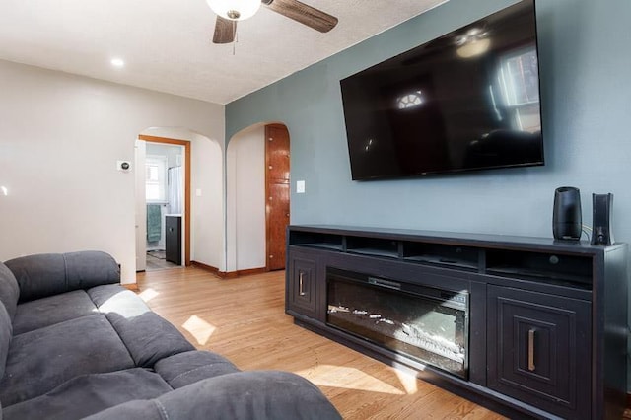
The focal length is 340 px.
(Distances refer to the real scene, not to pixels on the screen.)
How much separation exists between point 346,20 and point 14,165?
361cm

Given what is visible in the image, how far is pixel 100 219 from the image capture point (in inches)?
160

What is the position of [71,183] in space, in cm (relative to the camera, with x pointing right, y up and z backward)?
(-275, 29, -388)

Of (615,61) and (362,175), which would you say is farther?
(362,175)

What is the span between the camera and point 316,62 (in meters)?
3.48

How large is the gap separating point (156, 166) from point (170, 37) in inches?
230

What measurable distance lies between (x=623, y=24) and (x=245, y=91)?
369 cm

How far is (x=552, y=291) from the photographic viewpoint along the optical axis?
1.55 metres

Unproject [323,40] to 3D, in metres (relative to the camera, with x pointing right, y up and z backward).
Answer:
(0.07, 1.48, -3.02)

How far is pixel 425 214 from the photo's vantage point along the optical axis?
2596 millimetres

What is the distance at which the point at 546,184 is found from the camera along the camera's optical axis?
1992 millimetres

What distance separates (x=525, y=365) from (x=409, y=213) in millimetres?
1305

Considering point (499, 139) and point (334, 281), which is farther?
point (334, 281)

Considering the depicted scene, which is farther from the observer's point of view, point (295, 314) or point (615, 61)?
point (295, 314)

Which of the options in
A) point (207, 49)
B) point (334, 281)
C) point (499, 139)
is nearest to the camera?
point (499, 139)

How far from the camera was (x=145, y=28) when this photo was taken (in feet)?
9.13

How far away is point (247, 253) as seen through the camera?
528 centimetres

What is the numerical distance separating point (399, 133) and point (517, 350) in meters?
1.57

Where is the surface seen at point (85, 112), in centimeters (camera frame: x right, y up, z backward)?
(-263, 111, -394)

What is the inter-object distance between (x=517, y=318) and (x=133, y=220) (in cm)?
419

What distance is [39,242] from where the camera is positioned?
372 cm

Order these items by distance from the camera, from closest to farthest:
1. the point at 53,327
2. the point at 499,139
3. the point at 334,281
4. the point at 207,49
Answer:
the point at 53,327, the point at 499,139, the point at 334,281, the point at 207,49

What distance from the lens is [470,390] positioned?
1.85 meters
